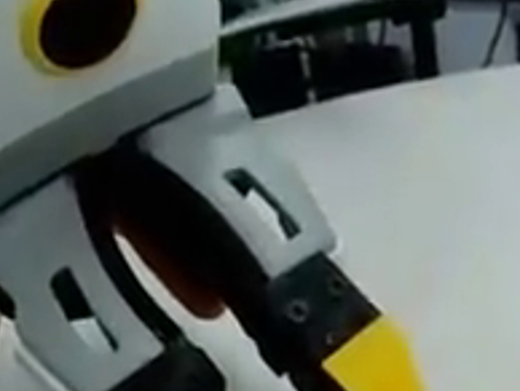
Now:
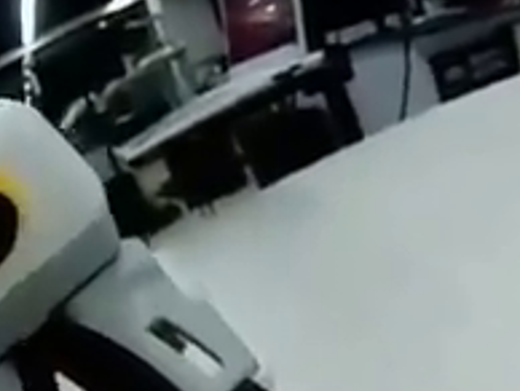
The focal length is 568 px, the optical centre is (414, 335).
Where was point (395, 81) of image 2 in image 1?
[482, 35]
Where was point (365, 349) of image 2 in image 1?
[427, 266]
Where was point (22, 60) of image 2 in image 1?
out of view
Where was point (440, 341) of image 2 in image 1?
[508, 275]
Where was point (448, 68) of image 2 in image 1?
out of view
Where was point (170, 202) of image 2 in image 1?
hidden
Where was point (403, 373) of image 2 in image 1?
[465, 297]
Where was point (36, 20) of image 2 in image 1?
out of view
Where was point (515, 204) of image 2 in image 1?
out of view
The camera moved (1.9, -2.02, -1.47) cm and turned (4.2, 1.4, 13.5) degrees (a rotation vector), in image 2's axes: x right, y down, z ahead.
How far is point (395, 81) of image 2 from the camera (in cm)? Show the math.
Same point in image 1: (482, 35)
Lens distortion: too large to triangulate
Estimated depth: about 198.6 cm
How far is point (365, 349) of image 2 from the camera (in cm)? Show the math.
Same point in image 1: (427, 266)
Lens distortion: small
Without the rotation = (427, 266) rotated by (-4.2, -1.4, -13.5) degrees = (402, 308)
Disparity in y = 308 - 349 = -41 px
Pixels from centre = 308 - 335 = -27 px
Depth = (focal length * move down - pixels from centre * move ahead) / disparity = (568 * (-2.02) - (-27) * (-1.47)) / (-41) = (-1147.36 - 39.69) / (-41) = -1187.05 / (-41) = 29.0 cm
